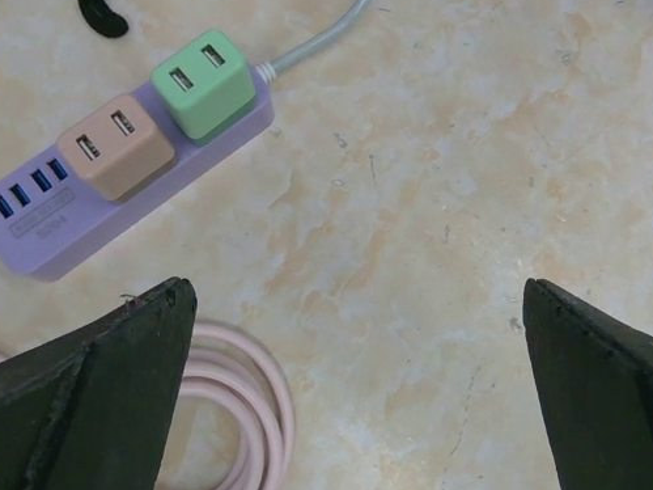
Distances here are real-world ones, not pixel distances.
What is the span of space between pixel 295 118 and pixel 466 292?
0.463 feet

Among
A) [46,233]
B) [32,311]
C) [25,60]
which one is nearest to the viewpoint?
[46,233]

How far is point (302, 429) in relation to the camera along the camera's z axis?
30.3cm

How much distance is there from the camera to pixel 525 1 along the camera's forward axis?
35.0 centimetres

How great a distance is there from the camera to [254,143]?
0.328 m

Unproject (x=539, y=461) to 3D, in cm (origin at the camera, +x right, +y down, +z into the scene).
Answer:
(11.6, 11.7, 30.4)

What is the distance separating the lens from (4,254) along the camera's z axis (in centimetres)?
28.2

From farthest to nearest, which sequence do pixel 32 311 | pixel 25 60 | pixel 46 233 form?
pixel 25 60 > pixel 32 311 > pixel 46 233

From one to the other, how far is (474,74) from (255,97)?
0.138 meters

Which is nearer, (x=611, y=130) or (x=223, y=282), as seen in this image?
(x=223, y=282)

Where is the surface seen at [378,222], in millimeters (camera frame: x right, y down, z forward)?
(30, -13, 322)

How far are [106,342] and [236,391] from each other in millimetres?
195

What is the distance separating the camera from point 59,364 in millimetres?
93

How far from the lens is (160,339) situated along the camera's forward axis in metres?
0.127

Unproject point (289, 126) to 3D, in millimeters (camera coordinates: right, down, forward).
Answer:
(-21, -69, 330)

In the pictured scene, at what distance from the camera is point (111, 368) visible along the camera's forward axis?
4.08 inches

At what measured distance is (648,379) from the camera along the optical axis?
0.084 metres

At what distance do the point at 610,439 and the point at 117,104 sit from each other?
0.228 m

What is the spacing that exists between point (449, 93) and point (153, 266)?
0.199 meters

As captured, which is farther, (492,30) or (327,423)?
(492,30)

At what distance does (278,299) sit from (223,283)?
31 mm

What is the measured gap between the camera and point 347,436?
303 millimetres

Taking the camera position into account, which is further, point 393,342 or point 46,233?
point 393,342
